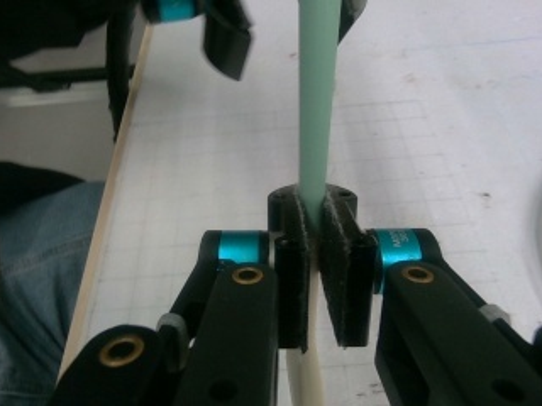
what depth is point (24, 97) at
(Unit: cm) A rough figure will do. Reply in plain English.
Point (24, 97) lies at roughly 140 centimeters from the camera.

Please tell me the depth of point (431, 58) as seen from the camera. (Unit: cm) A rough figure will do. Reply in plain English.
Along the camera's viewing axis, point (431, 58) is 33 centimeters out.

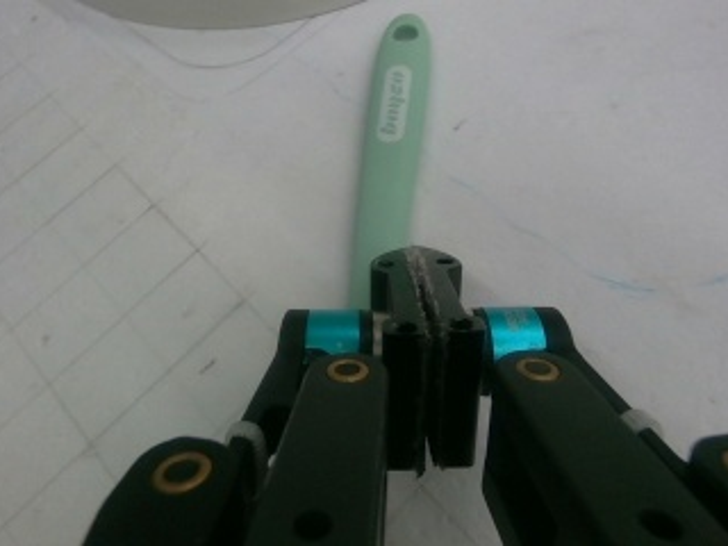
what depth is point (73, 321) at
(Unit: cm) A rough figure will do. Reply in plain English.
Point (73, 321) lies at roughly 12 centimeters from the camera.

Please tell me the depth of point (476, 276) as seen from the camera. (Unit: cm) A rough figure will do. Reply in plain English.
Along the camera's viewing axis, point (476, 276) is 12 centimeters out.

